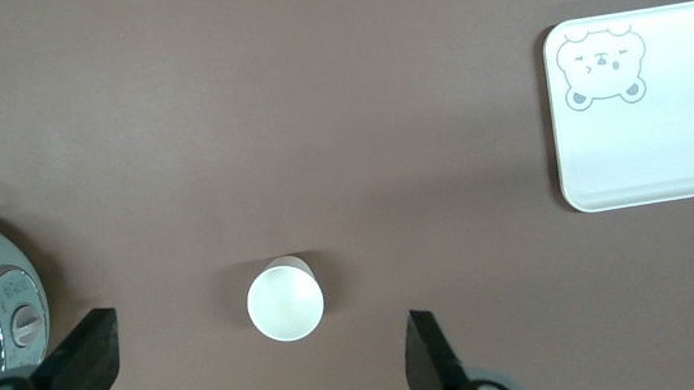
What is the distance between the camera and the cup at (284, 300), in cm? 51.0 cm
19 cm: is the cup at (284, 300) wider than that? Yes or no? no
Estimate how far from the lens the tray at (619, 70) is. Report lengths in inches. 22.1 in
